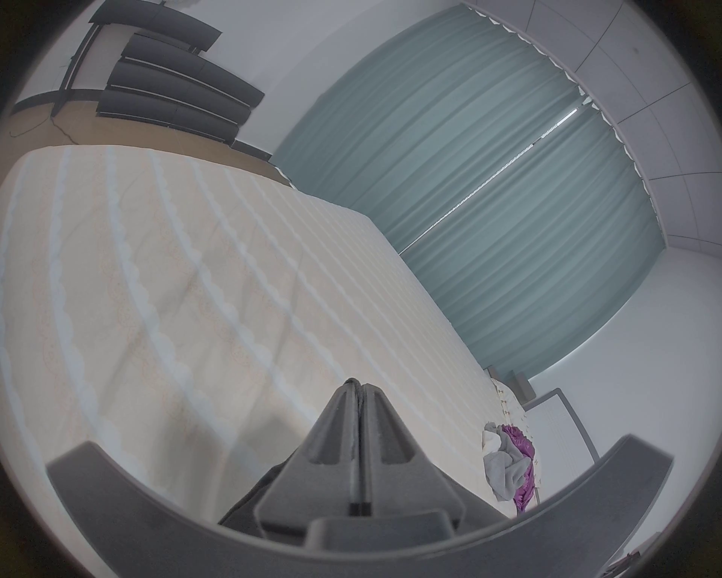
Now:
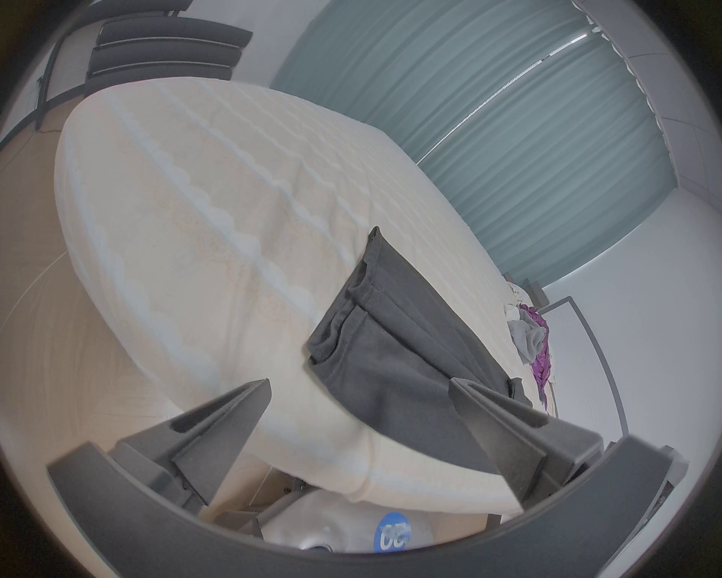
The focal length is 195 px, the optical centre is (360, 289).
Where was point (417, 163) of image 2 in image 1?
[400, 252]
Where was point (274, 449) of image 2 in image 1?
out of view
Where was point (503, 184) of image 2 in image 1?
[489, 275]
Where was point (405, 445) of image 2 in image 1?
out of view
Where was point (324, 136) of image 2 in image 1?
[249, 242]
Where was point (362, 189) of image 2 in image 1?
[263, 349]
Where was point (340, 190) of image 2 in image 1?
[204, 374]
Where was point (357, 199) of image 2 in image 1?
[238, 381]
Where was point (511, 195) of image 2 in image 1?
[497, 286]
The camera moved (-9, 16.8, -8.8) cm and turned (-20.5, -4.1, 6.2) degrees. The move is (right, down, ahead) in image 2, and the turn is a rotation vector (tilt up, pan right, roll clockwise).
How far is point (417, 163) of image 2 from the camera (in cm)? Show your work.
Same point in image 1: (400, 252)
Lens distortion: too large to triangulate
Estimated depth ~ 138.1 cm
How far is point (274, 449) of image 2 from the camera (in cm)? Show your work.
Same point in image 1: out of view, so can't triangulate
Estimated depth ~ 8.3 cm
